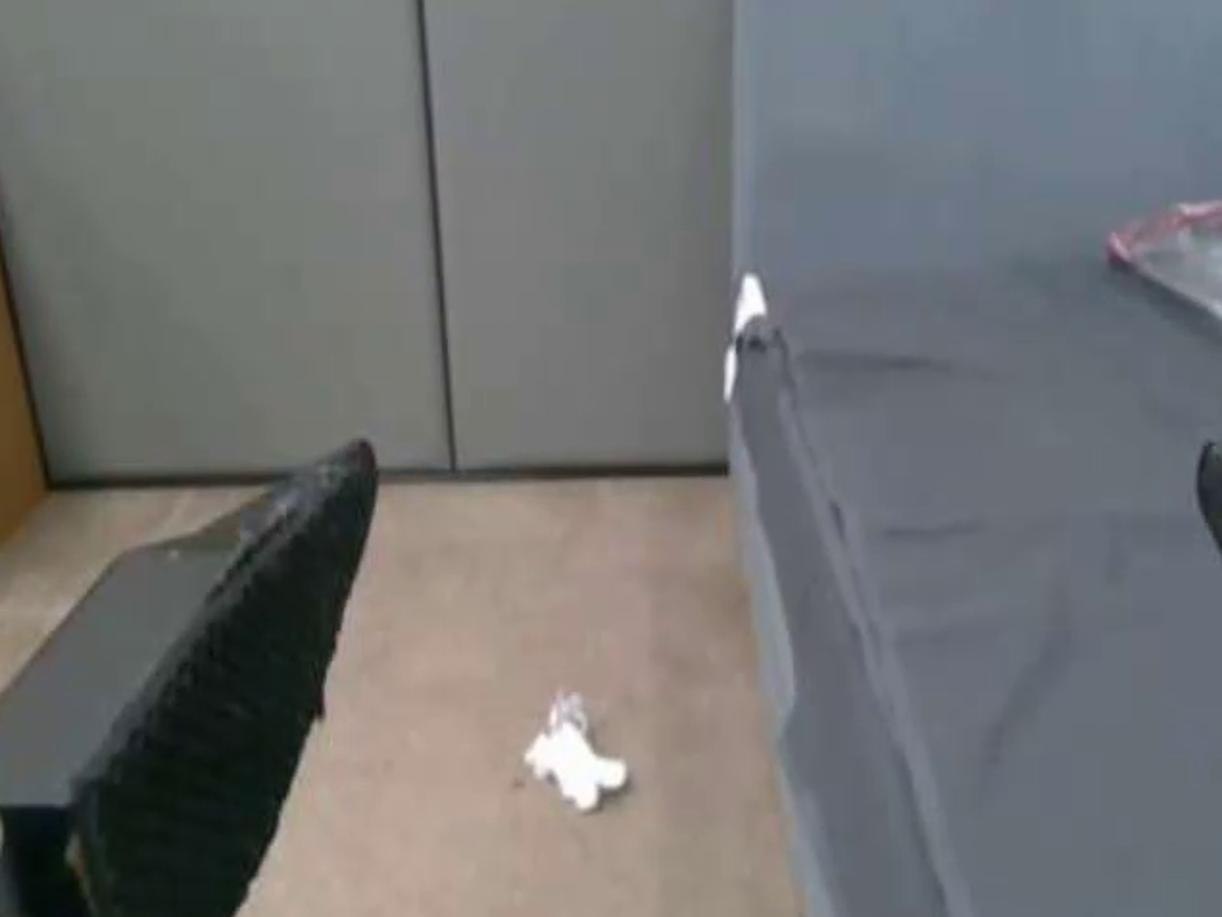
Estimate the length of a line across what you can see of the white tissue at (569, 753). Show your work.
True size ~ 9.1 cm
Endpoints: (547, 724), (601, 795)
Size in pixels = sqrt((601 - 547)**2 + (795 - 724)**2) = 89 px
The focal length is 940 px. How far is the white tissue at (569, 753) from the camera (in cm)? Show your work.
Depth = focal length * true size / size in pixels = 940 * 9.1 / 89 = 96.1 cm
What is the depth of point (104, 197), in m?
1.26
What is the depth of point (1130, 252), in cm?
101.0
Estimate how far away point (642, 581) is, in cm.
117.1
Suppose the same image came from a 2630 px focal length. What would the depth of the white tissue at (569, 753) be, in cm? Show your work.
Depth = focal length * true size / size in pixels = 2630 * 9.1 / 89 = 268.9 cm
